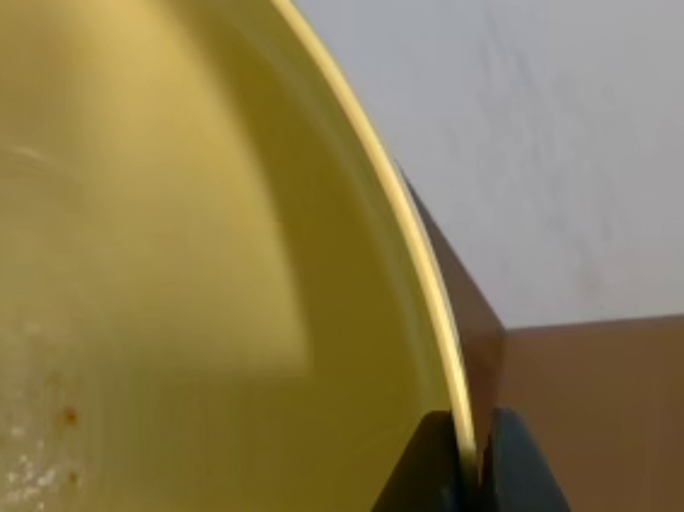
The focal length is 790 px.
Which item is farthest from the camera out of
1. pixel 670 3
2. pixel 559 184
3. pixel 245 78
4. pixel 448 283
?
pixel 448 283

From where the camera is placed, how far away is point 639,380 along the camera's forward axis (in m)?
0.804

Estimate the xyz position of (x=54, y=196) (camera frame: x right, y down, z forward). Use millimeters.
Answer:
(-48, -10, 141)

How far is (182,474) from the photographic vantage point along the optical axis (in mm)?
143

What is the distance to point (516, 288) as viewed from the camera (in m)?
0.855

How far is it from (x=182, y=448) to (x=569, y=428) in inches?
29.07

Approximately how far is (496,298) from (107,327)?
76.5 cm

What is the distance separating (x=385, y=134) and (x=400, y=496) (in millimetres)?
634

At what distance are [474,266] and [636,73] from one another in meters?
0.312

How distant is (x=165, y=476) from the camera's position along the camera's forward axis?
145 millimetres

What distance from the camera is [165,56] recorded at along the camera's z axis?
4.87 inches

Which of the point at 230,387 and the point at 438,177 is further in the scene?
the point at 438,177

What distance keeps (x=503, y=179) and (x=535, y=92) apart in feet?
0.375

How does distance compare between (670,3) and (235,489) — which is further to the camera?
(670,3)

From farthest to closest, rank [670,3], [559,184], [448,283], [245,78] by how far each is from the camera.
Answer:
[448,283] > [559,184] > [670,3] > [245,78]

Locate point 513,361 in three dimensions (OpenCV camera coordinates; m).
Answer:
(0.198, 0.120, 0.895)

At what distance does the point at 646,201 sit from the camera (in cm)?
69.6

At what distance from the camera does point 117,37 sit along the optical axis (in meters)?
0.126

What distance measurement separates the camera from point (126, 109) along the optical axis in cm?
13.0

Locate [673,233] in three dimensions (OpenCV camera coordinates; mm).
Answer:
(320, -21, 723)

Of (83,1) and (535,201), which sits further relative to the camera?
(535,201)

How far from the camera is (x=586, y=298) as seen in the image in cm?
84.0

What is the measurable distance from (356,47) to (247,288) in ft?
1.715
